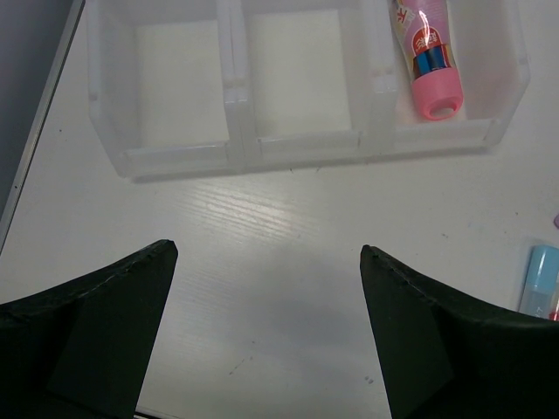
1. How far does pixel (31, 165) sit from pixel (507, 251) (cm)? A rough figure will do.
Around 49 cm
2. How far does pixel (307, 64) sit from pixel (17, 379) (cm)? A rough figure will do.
Around 36 cm
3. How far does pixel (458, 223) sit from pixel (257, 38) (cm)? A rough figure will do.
Around 28 cm
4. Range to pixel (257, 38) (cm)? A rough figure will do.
Around 36 cm
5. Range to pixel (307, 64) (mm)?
Around 356 mm
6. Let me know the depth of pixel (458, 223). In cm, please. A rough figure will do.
Around 34 cm
